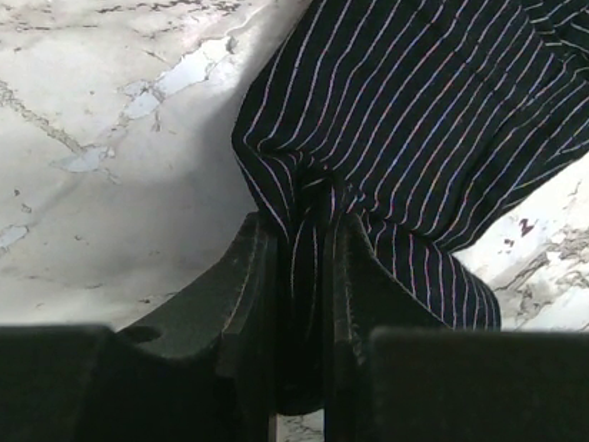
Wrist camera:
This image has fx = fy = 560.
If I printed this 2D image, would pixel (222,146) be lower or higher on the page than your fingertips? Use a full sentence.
In the 2D image, pixel (222,146) appears higher than the fingertips.

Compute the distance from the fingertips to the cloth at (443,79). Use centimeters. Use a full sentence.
The straight-line distance between the gripper tips and the cloth at (443,79) is 5.4 cm.

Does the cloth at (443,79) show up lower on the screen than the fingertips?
No.

